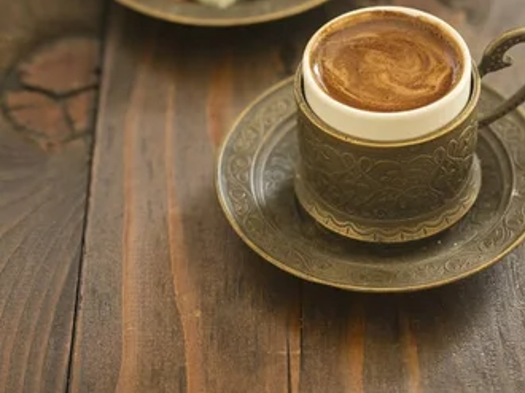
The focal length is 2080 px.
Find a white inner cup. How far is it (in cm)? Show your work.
Position in the image: (388, 118)
Edge pixels: (306, 97), (470, 86)
Span in pixels = √((470 - 306)² + (97 - 86)²) = 164 px
Real span ≈ 5.5 cm
Depth = focal length · real span / span in pixels = 2080 · 5.5 / 164 = 69.8 cm
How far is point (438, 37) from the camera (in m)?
0.720
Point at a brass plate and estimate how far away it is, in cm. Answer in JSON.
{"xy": [360, 261], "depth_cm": 70.9}
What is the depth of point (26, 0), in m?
0.867
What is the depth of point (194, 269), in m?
0.732
